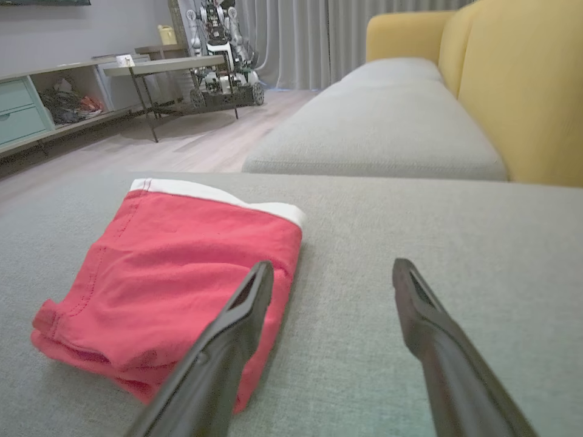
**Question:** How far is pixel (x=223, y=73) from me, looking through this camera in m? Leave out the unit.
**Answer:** 2.91

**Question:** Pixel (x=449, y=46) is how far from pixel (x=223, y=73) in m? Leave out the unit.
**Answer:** 1.94

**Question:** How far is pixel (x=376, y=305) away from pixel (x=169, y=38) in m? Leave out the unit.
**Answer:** 3.35

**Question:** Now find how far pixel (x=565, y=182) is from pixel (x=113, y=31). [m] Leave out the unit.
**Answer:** 3.31

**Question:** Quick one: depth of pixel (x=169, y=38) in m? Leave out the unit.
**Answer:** 2.90

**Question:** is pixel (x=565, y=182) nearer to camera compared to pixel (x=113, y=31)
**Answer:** Yes

